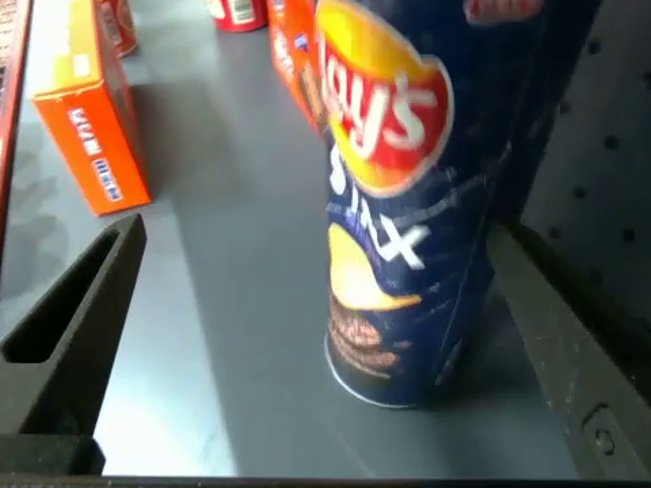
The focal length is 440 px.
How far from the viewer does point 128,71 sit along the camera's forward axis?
0.446 meters

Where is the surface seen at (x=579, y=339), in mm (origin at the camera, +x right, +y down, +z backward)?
(47, 18, -88)

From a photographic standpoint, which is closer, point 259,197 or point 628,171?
point 628,171

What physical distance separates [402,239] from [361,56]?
5.1 centimetres

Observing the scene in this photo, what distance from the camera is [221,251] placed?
300 millimetres

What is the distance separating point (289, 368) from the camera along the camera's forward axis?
0.808ft

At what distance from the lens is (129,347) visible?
0.836ft

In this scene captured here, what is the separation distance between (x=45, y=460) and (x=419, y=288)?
0.107 meters

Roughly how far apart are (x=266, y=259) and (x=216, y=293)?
4.0cm

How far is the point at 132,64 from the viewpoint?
0.453m

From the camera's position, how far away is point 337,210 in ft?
0.439

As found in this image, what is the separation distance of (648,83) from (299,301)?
19.1 centimetres

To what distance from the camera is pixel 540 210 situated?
8.45 inches

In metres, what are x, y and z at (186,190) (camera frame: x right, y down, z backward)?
(-0.107, -0.041, -0.337)

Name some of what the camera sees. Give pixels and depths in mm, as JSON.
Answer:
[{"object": "can", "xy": [398, 231], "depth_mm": 123}]

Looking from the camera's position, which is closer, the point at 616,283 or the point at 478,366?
the point at 616,283

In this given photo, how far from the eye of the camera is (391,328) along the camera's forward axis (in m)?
0.160
